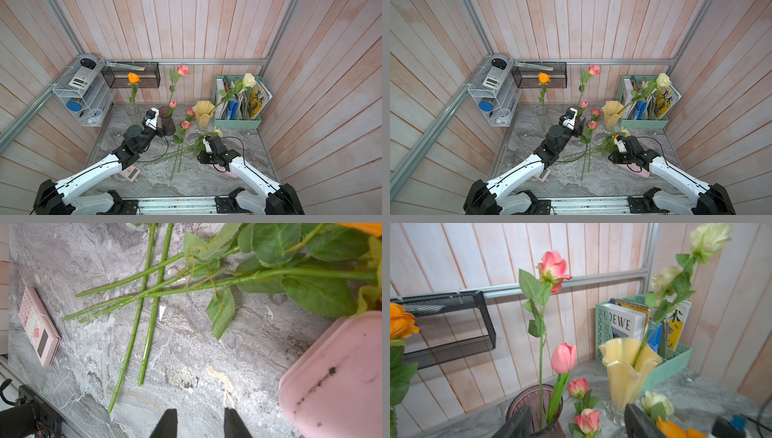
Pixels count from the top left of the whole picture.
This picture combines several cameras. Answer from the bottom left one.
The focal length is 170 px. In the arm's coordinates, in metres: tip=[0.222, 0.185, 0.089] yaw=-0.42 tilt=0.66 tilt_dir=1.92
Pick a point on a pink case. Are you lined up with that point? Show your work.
Pink case: pixel (374, 395)
Where the gripper would land if lowered vertically: (243, 375)
Error right in the picture ~ 0.087 m
Error up in the picture ~ 0.011 m, after correcting for the viewing angle (in raw pixels, the point is below the landing spot)
Picture right, in the arm's axes = (cos(yaw), sin(yaw)) = (cos(-0.42), sin(-0.42)) = (0.913, -0.408)
Picture up, in the arm's axes = (-sin(yaw), cos(yaw)) = (0.408, 0.913)
Move = error right * picture right + error up * picture up = 0.087 * (0.913, -0.408) + 0.011 * (0.408, 0.913) = (0.084, -0.025) m
New position = tip + move = (0.222, 0.185) + (0.084, -0.025) = (0.306, 0.160) m
Length of the move = sqrt(0.084**2 + (-0.025)**2) = 0.088 m
Lined up (within 0.02 m)? 0.088 >= 0.02, so no
